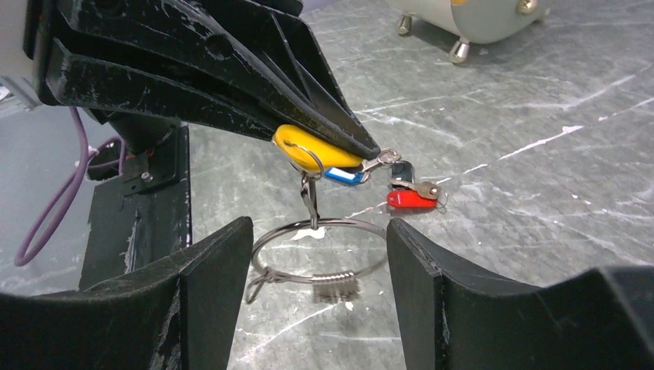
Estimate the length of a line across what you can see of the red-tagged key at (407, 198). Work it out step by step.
Real size ≈ 4.8 cm
Edges: (386, 198), (436, 199)
Size in pixels = √((436 − 386)² + (199 − 198)²) = 50 px
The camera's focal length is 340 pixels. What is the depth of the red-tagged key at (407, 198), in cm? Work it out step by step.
Depth = focal length × real size ÷ size in pixels = 340 × 4.8 ÷ 50 = 32.6 cm
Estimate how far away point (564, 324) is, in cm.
4.1
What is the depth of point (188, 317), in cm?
8.2
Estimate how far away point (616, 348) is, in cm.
3.4
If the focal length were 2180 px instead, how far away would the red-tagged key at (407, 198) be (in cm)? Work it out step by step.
Depth = focal length × real size ÷ size in pixels = 2180 × 4.8 ÷ 50 = 209.3 cm
